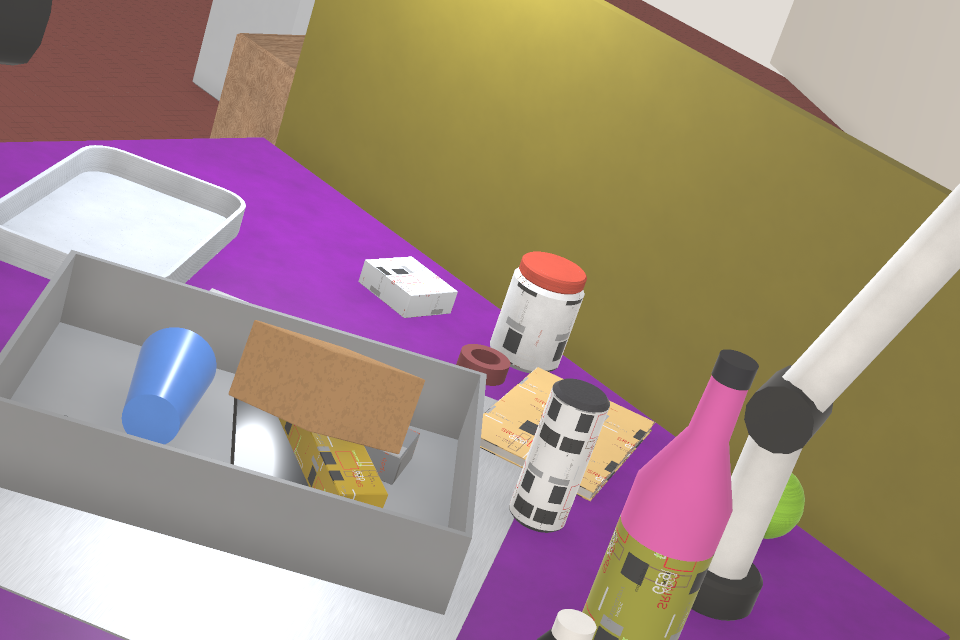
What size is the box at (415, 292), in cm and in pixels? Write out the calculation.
Actual span ≈ 9.9 cm
Edge pixels: (371, 259), (442, 313)
Span in the image = √((442 - 371)² + (313 - 259)²) = 89 px
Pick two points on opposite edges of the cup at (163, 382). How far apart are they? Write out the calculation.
Actual span ≈ 6.3 cm
Edge pixels: (133, 374), (203, 394)
Span in the image = √((203 - 133)² + (394 - 374)²) = 73 px
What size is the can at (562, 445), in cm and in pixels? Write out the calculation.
Actual span ≈ 14.1 cm
Edge pixels: (531, 529), (586, 382)
Span in the image = √((586 - 531)² + (529 - 382)²) = 157 px
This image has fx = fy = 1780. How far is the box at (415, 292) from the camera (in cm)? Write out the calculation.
Depth = focal length × actual span / span in the image = 1780 × 9.9 / 89 = 198.0 cm
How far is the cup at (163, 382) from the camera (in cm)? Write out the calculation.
Depth = focal length × actual span / span in the image = 1780 × 6.3 / 73 = 153.6 cm
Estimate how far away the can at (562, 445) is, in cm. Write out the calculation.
Depth = focal length × actual span / span in the image = 1780 × 14.1 / 157 = 159.9 cm
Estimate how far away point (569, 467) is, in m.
1.560
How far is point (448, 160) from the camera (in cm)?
210.0
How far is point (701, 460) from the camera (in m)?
1.298
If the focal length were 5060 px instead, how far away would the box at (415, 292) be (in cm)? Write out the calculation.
Depth = focal length × actual span / span in the image = 5060 × 9.9 / 89 = 562.9 cm
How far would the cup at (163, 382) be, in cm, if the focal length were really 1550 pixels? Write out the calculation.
Depth = focal length × actual span / span in the image = 1550 × 6.3 / 73 = 133.8 cm
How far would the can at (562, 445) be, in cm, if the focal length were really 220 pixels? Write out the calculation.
Depth = focal length × actual span / span in the image = 220 × 14.1 / 157 = 19.8 cm
